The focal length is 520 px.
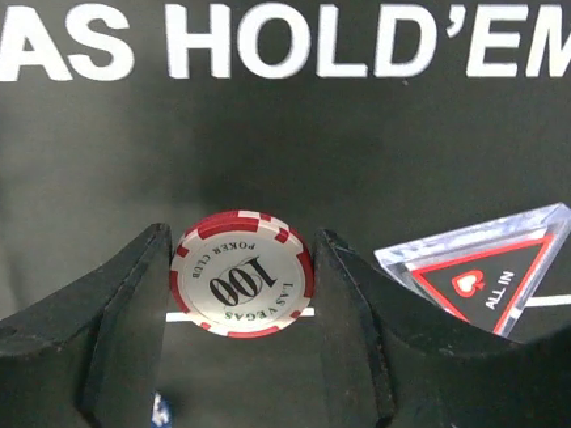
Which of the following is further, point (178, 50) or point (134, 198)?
point (134, 198)

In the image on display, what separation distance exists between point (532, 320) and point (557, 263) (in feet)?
0.09

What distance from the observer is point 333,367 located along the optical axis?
0.382ft

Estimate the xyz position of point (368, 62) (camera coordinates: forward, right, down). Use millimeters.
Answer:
(160, 26, -48)

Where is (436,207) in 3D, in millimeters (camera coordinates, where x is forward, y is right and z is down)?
(190, 54, -3)

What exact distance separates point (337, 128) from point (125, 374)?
0.349 ft

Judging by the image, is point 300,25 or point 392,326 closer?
point 392,326

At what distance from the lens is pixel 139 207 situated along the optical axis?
0.17 metres

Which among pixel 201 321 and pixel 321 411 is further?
pixel 321 411

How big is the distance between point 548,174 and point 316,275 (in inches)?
4.03

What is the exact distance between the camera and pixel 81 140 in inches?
6.31

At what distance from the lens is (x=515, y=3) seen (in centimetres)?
15.7

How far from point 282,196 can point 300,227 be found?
1.4 cm

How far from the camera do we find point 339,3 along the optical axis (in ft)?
0.49

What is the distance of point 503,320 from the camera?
0.22m

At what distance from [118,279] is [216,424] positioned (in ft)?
0.50

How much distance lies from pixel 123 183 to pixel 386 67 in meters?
0.09

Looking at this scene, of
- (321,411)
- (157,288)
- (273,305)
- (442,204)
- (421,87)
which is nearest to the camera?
(157,288)

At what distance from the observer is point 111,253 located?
0.596 ft

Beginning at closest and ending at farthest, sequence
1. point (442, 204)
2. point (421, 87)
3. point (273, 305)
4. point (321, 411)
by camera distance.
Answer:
point (273, 305) < point (421, 87) < point (442, 204) < point (321, 411)

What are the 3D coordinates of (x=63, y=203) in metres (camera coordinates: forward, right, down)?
(0.170, -0.075, -0.003)

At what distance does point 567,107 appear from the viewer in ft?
0.58

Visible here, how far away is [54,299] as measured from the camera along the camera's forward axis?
0.293ft
